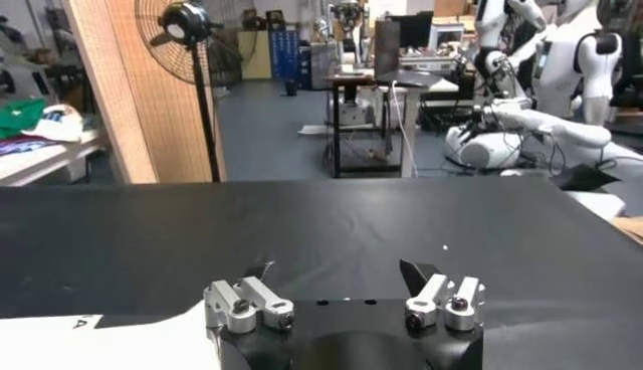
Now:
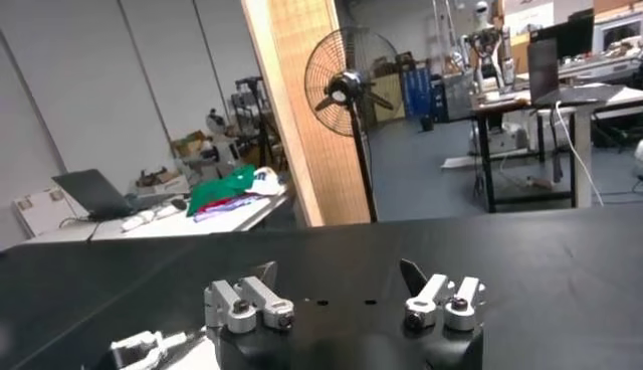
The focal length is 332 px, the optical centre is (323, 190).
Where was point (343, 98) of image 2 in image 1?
[181, 34]
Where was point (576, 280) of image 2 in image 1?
[368, 250]
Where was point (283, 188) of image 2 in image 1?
[90, 135]
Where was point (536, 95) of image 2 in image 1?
[379, 72]
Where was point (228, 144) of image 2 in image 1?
[31, 72]
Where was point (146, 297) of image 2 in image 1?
out of view
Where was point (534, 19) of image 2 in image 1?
[391, 8]
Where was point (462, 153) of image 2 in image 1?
[319, 121]
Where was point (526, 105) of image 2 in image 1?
[371, 80]
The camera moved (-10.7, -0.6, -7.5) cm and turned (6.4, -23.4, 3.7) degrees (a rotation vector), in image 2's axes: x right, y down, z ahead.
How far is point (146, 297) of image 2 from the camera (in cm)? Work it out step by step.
In image 1: out of view, so can't triangulate
Estimated depth ≈ 70.4 cm
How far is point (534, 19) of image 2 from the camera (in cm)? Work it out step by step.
In image 1: (391, 8)
Lens distortion: small
With the camera's turn undone = (391, 8) rotated by (-6.4, 23.4, -3.7) degrees = (532, 18)
Parallax in x = 532 − 534 = -2 px, too small to triangulate
Estimated depth ≈ 559.1 cm
